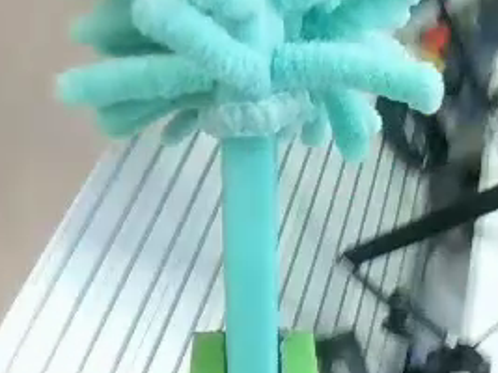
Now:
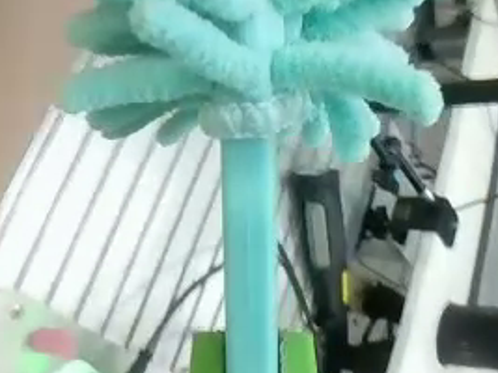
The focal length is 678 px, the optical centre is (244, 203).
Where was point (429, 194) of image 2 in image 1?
[453, 339]
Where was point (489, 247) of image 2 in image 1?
out of view
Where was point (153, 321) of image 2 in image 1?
out of view
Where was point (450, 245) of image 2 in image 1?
out of view
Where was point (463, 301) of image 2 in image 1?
out of view
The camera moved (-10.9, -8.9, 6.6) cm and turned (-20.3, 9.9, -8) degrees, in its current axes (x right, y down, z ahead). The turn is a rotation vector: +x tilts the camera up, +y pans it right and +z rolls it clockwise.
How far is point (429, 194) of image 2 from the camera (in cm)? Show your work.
In image 1: (453, 339)
Lens distortion: too large to triangulate
Depth ≈ 77.1 cm
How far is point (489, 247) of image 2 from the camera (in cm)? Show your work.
In image 1: out of view, so can't triangulate
Depth ≈ 88.4 cm
